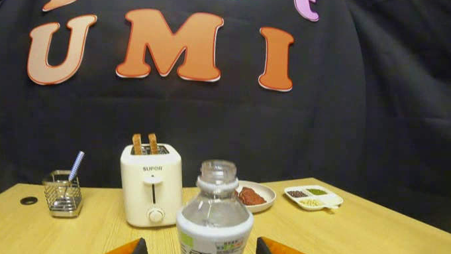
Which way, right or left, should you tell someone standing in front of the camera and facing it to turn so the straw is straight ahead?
right

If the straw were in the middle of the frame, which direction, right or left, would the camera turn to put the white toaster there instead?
right

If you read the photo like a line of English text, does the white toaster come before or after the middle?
before

